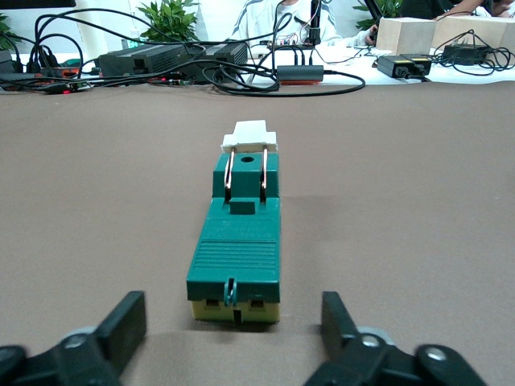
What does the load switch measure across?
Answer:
4.3 cm wide.
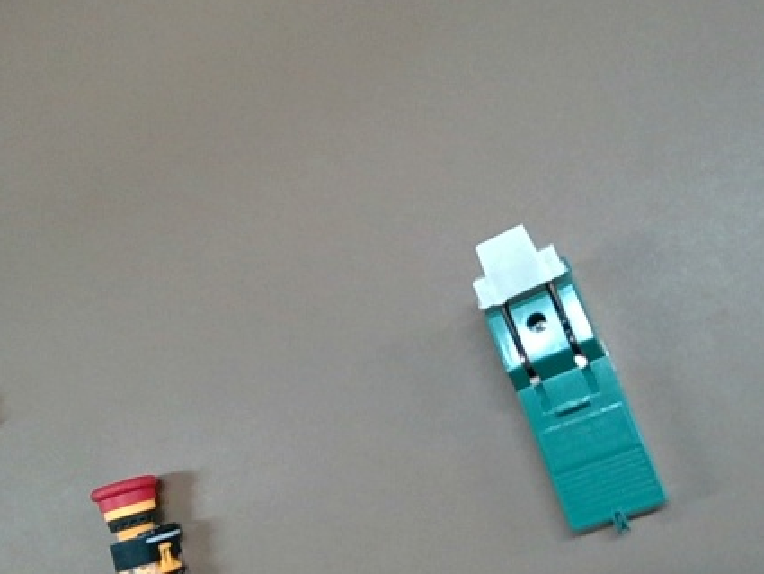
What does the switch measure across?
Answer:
4.3 cm wide.
